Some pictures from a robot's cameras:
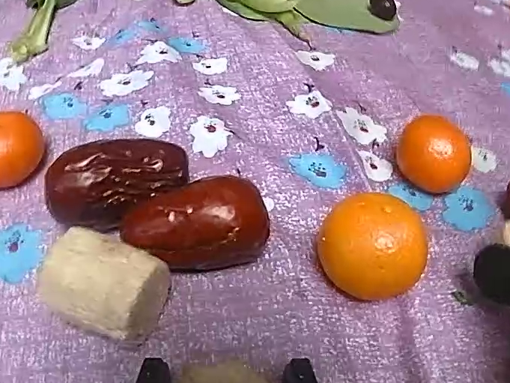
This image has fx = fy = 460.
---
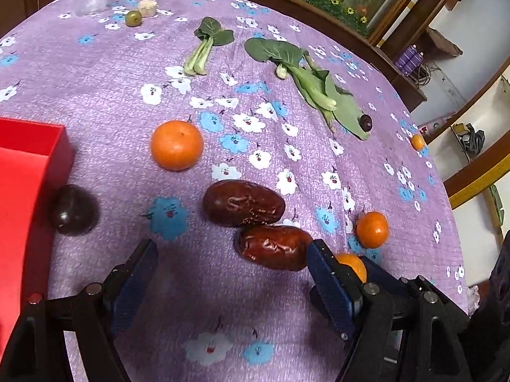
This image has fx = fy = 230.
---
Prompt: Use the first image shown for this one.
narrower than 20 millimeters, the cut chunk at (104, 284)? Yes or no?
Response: No.

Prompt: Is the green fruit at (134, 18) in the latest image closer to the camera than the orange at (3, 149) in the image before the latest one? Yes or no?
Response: No.

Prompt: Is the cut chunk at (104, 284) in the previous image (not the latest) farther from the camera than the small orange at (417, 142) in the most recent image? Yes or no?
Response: No.

